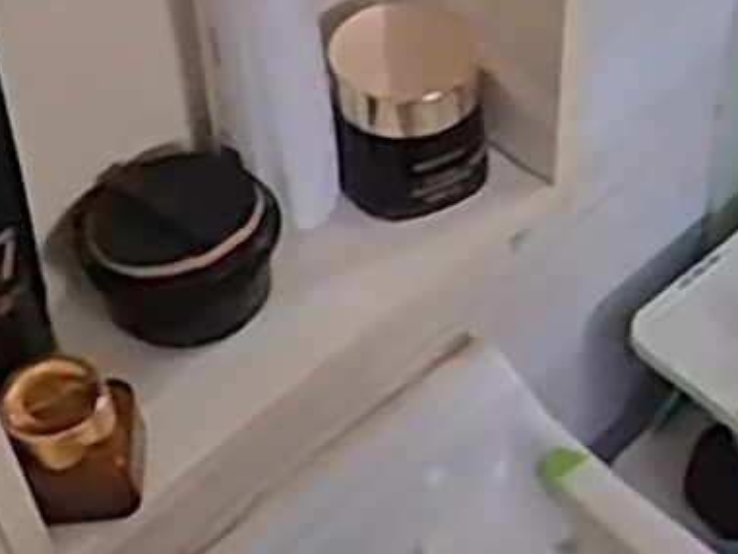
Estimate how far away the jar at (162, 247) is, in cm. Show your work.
Opposite edges: (70, 226), (282, 226)
Physical size ~ 6.9 cm
Apparent size = 282 - 70 = 212 px
Focal length ~ 1470 px
Distance = focal length * physical size / apparent size = 1470 * 6.9 / 212 = 47.8 cm
